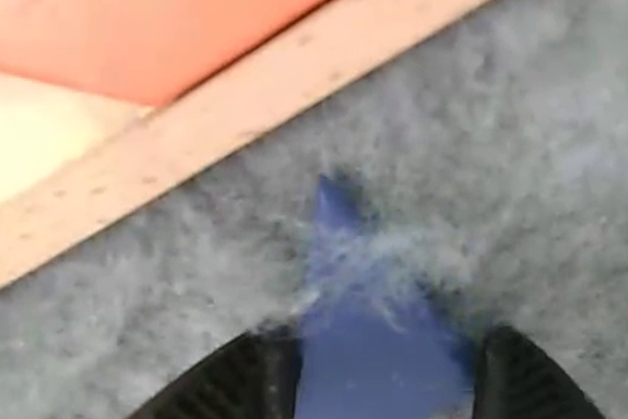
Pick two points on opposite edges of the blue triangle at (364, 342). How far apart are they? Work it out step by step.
True size ~ 3.2 cm
Endpoints: (298, 333), (472, 359)
Size in the image = sqrt((472 - 298)**2 + (359 - 333)**2) = 176 px
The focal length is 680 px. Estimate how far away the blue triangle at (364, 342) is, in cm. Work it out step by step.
Distance from the camera = focal length * true size / size in the image = 680 * 3.2 / 176 = 12.4 cm
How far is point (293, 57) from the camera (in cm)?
9.1
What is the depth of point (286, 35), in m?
0.09
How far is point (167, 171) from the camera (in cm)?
9.9
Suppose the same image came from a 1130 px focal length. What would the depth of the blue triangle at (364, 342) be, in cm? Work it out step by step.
Distance from the camera = focal length * true size / size in the image = 1130 * 3.2 / 176 = 20.5 cm
